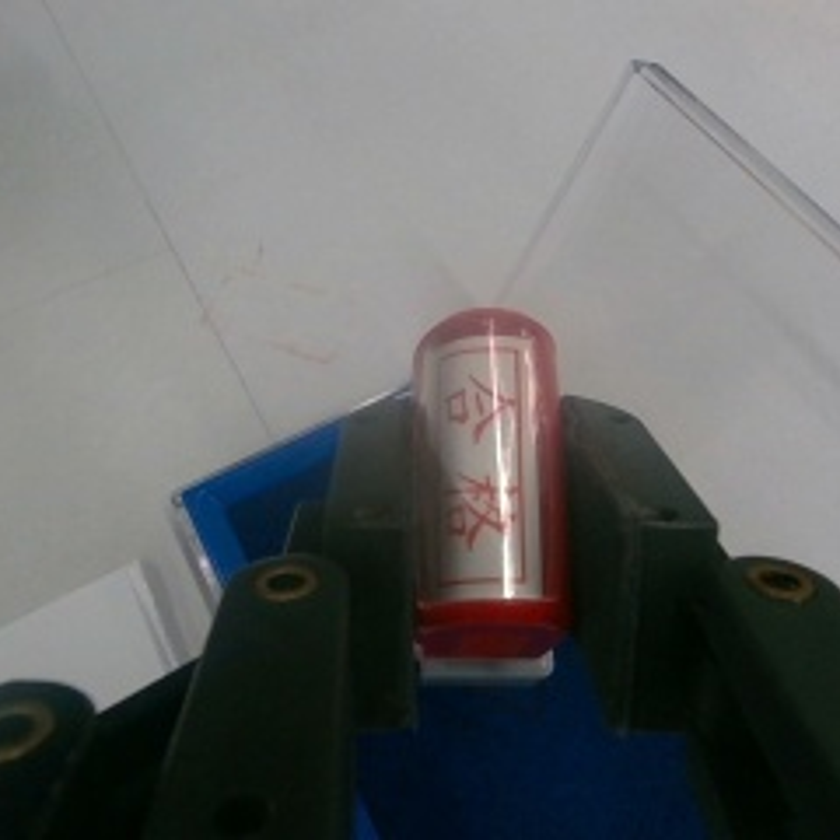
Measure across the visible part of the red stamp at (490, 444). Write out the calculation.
Physical size ≈ 4.9 cm
Opposite edges: (488, 309), (494, 669)
Size in pixels = √((494 − 488)² + (669 − 309)²) = 360 px
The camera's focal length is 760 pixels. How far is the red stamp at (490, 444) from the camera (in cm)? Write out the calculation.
Distance from the camera = focal length × physical size / size in pixels = 760 × 4.9 / 360 = 10.3 cm
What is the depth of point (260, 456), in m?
0.18
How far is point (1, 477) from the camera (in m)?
0.20
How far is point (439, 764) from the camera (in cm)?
15.3
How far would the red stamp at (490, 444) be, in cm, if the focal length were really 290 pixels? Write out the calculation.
Distance from the camera = focal length × physical size / size in pixels = 290 × 4.9 / 360 = 3.9 cm
